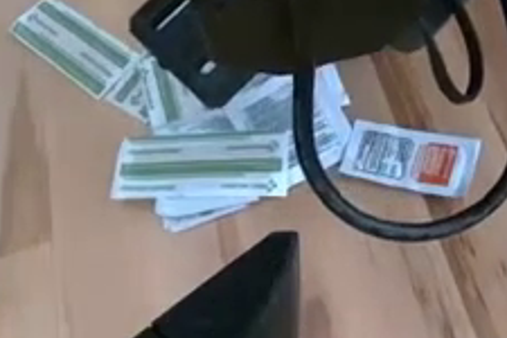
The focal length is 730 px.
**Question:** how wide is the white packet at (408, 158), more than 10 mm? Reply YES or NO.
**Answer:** YES

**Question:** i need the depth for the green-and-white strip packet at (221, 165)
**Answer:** 361 mm

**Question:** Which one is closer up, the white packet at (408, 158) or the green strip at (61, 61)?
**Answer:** The white packet

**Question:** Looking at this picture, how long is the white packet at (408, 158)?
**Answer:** 62 mm

